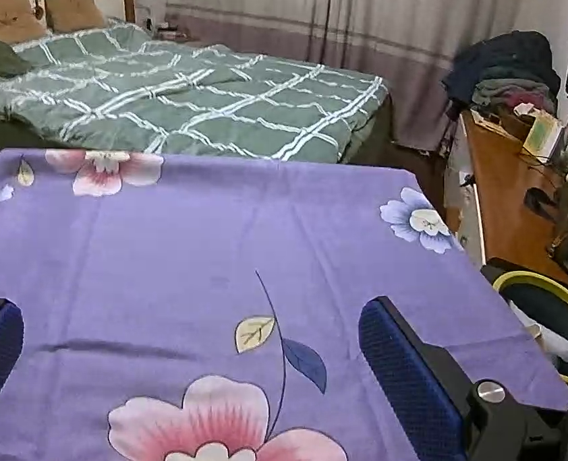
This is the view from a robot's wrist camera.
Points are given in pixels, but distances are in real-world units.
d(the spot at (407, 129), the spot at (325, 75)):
115 centimeters
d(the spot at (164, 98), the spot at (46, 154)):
101 centimeters
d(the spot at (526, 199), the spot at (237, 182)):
106 centimeters
